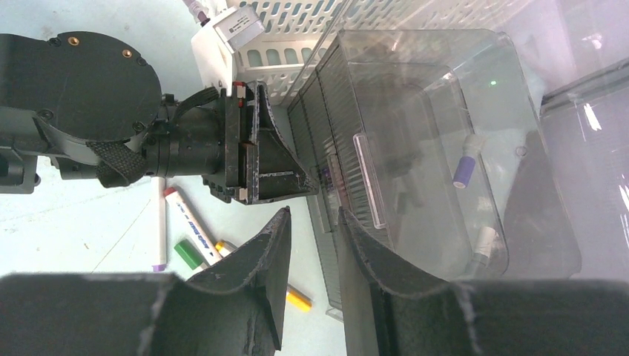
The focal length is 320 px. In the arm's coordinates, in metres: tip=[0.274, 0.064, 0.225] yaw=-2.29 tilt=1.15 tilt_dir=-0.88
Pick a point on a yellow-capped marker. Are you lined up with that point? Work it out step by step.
Yellow-capped marker: at (297, 300)
Spot straight below the gripper: (246, 236)
Offset right in the picture ≈ 0.057 m
Offset up in the picture ≈ -0.066 m
Picture right, in the arm's axes = (cos(yaw), sin(yaw)) = (cos(-2.29), sin(-2.29)) = (-0.659, -0.752)
Picture up, in the arm's axes = (-sin(yaw), cos(yaw)) = (0.752, -0.659)
Move = offset right × picture right + offset up × picture up = 0.057 × (-0.659, -0.752) + (-0.066) × (0.752, -0.659) = (-0.087, 0.001) m
New position = tip + move = (0.274, 0.064) + (-0.087, 0.001) = (0.187, 0.065) m
Distance to move = √((-0.087)² + 0.001²) = 0.087 m
Lined up (within 0.02 m)? 0.087 ≥ 0.02, so no
